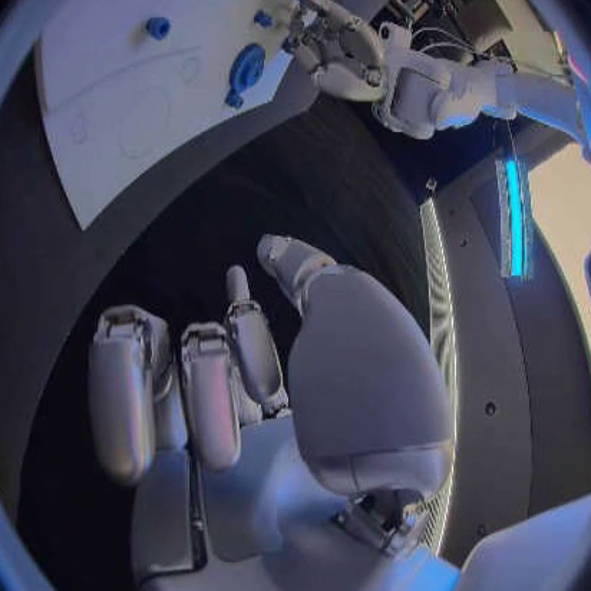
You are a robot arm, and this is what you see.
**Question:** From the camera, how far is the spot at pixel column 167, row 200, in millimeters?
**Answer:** Its depth is about 257 mm.

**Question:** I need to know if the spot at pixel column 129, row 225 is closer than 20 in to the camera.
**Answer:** Yes.

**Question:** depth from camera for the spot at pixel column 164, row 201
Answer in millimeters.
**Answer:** About 251 mm.

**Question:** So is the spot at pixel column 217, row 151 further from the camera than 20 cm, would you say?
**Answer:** Yes.

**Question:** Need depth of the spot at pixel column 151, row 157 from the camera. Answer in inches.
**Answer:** Roughly 6.3 in from the viewpoint.

